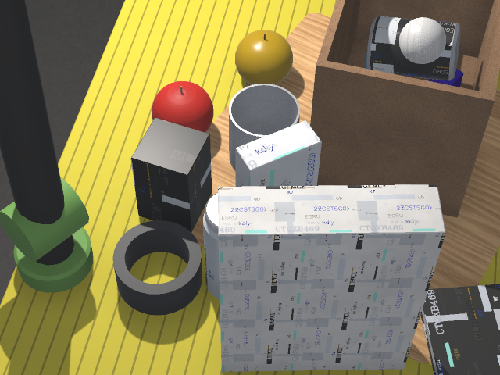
[request] Depth reading at the can at (395, 60)?
[reply] From the lens, the can at (395, 60) is about 48.1in away.
[request] Tell me: the ball at (422, 41) or the box at (324, 274), which is nearer the camera?
[reply] Between the ball at (422, 41) and the box at (324, 274), the lens is nearest to the box.
[request] how far away is the spot at pixel (187, 261) from the spot at pixel (326, 157)
[reply] The actual distance between the spot at pixel (326, 157) and the spot at pixel (187, 261) is close to 8.5in.
[request] Find the depth of the spot at pixel (187, 261).
[reply] The photo places the spot at pixel (187, 261) at a depth of 46.1in.
[request] Along the viewing direction, how far away is the spot at pixel (428, 162)?
[reply] The distance from the camera to the spot at pixel (428, 162) is 45.6in.
[request] Distance of the spot at pixel (326, 157) from the lens?
[reply] The spot at pixel (326, 157) sits 47.3in from the camera.
